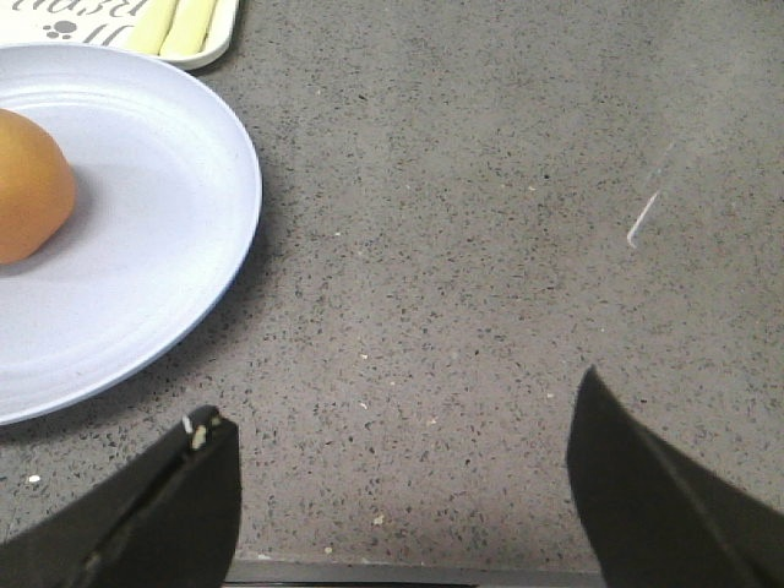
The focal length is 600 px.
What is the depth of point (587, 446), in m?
0.105
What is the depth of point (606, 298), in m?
0.314
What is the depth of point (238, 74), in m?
0.386
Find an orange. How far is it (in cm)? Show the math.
Location: (37, 177)
Edge pixels: (37, 125), (37, 249)
Apparent size = 249 - 125 = 124 px
Real size ≈ 5.6 cm
Distance = focal length × real size / apparent size = 600 × 5.6 / 124 = 27.1 cm
